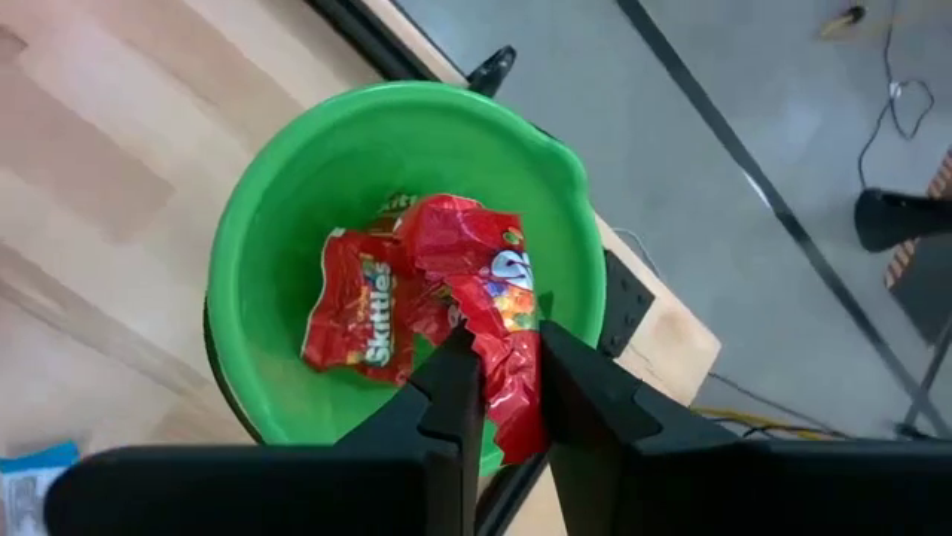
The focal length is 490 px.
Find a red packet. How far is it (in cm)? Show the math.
Pixel: (359, 337)
Edge pixels: (355, 369), (379, 237)
Apparent size = √((379 - 355)² + (369 - 237)²) = 134 px
Physical size ≈ 7.2 cm
Depth = focal length × physical size / apparent size = 490 × 7.2 / 134 = 26.3 cm
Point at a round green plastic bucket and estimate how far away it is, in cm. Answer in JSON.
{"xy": [418, 139], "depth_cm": 23.3}
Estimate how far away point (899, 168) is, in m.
1.977
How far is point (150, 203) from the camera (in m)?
0.273
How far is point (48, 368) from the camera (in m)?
0.254
